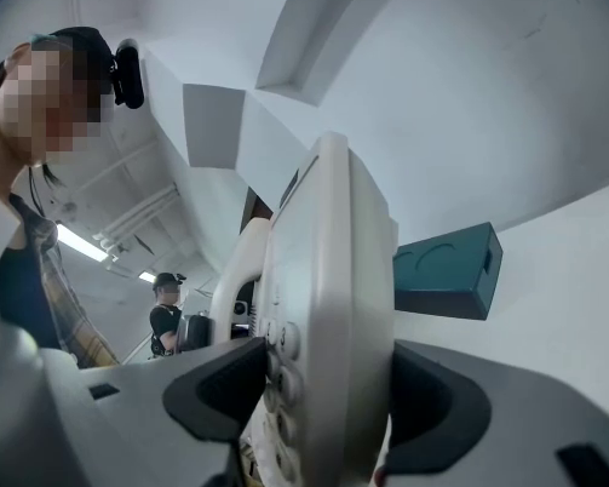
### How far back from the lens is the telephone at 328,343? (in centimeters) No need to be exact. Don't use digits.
Six centimetres.

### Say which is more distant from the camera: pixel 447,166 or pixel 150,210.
Pixel 150,210.

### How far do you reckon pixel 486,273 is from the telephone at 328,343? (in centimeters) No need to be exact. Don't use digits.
Twenty-seven centimetres.

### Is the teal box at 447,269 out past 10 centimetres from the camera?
Yes.

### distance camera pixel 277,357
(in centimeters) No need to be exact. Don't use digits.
Eight centimetres.

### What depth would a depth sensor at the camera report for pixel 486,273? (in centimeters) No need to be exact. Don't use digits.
Eighteen centimetres.

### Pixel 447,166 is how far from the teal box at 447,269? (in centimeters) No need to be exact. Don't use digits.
Thirty-six centimetres.

